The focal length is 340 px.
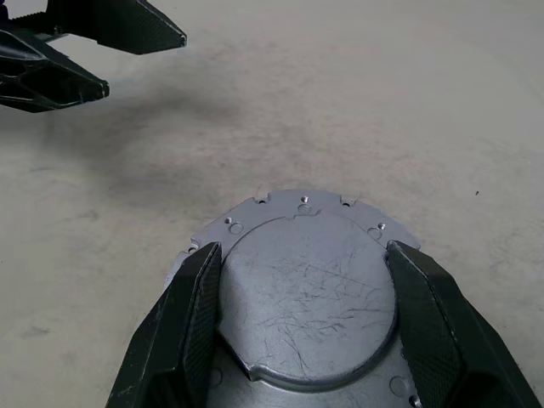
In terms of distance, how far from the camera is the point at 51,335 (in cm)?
11.3

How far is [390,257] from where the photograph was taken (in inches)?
4.04

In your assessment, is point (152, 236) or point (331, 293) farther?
point (152, 236)

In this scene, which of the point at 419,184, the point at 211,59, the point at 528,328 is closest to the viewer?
the point at 528,328

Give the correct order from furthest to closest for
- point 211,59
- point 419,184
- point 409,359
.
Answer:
1. point 211,59
2. point 419,184
3. point 409,359

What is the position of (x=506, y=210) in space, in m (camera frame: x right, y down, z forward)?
(0.107, 0.004, 0.148)

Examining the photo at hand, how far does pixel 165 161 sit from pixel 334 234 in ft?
0.36

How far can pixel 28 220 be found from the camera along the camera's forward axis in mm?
151

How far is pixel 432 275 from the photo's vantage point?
0.280 ft

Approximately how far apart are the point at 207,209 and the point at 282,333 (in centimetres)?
8.2

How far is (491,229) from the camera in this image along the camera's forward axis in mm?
141

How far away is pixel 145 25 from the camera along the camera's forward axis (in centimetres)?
15.4

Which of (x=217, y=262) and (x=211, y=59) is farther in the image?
(x=211, y=59)

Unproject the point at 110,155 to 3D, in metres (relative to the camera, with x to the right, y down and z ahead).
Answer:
(-0.084, -0.025, 0.182)

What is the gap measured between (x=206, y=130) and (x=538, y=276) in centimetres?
17.2

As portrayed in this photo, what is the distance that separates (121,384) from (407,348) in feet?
0.22

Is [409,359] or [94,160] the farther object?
[94,160]

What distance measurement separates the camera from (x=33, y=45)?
0.337 ft

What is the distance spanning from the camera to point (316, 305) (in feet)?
0.30

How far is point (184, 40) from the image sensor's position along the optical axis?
0.516 feet

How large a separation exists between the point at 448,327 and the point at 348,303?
1.09 inches

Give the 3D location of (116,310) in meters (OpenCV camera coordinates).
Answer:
(-0.053, 0.039, 0.120)

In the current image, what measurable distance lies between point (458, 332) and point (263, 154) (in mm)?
133
